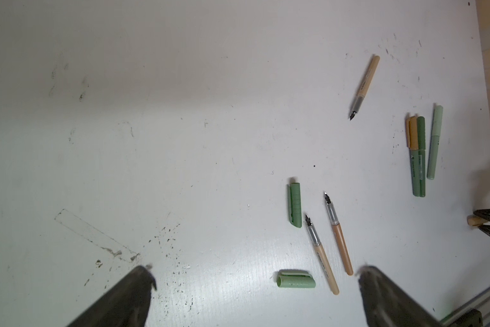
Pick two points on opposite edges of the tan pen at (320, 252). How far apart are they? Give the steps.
Actual size ≈ 12.5 cm
Edges: (305, 215), (337, 294)
Size in pixels = √((337 - 305)² + (294 - 215)²) = 85 px
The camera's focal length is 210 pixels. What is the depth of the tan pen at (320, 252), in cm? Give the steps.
Distance from the camera = focal length · actual size / size in pixels = 210 · 12.5 / 85 = 30.9 cm
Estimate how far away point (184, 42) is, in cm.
26.1
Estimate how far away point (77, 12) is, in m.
0.22
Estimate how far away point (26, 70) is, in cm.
20.7
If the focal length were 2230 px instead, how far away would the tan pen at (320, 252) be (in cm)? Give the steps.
Distance from the camera = focal length · actual size / size in pixels = 2230 · 12.5 / 85 = 327.9 cm
